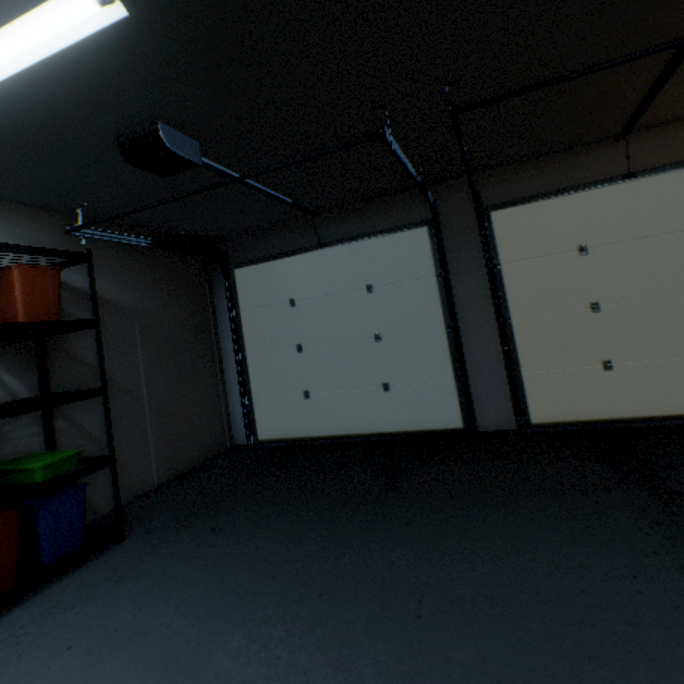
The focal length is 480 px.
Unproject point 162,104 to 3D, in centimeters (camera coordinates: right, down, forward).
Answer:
(-93, -124, 227)

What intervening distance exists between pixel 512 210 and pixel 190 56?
351 cm

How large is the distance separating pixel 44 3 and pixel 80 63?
19.1 inches

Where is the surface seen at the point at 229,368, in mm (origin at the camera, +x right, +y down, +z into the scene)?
(-1368, 296, 5709)

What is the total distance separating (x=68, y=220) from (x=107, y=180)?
86 centimetres

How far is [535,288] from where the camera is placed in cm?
462

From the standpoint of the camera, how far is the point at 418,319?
4.97 metres

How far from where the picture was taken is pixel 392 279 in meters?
5.01

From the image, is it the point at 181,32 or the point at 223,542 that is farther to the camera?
the point at 223,542

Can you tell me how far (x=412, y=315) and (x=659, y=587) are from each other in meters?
3.15

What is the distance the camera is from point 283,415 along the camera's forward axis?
551 centimetres

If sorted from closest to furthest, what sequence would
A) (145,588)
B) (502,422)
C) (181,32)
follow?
(181,32), (145,588), (502,422)

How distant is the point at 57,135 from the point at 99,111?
1.19ft

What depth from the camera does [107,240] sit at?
380cm

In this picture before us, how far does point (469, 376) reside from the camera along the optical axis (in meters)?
4.90

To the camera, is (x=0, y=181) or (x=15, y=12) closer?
(x=15, y=12)

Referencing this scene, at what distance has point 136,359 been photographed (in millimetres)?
4339

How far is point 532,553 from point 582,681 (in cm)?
83

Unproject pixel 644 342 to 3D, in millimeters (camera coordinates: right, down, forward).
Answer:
(2551, -40, 4418)

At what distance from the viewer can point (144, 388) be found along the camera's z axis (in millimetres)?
4399

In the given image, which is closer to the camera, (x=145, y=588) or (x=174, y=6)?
(x=174, y=6)

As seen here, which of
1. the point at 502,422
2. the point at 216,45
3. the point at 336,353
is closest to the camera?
the point at 216,45

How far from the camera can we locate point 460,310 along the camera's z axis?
16.0ft
